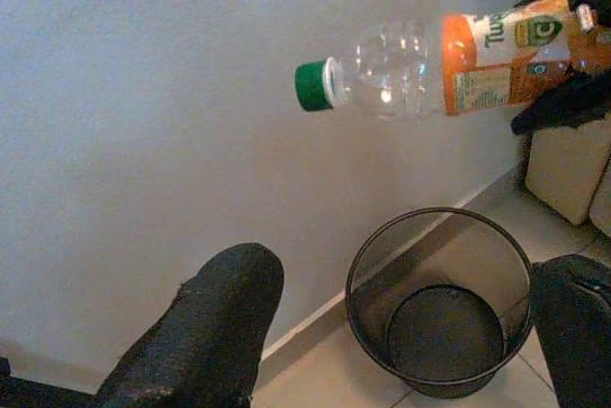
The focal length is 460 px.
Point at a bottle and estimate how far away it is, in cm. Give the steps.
Pixel: (456, 64)
Edge pixels: (453, 15), (468, 110)
Size in pixels = √((468 - 453)² + (110 - 15)²) = 96 px
Real size ≈ 5.1 cm
Distance = focal length × real size / size in pixels = 460 × 5.1 / 96 = 24.4 cm
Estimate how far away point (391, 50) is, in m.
0.252
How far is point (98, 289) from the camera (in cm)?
47.5
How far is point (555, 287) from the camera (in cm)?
9.0
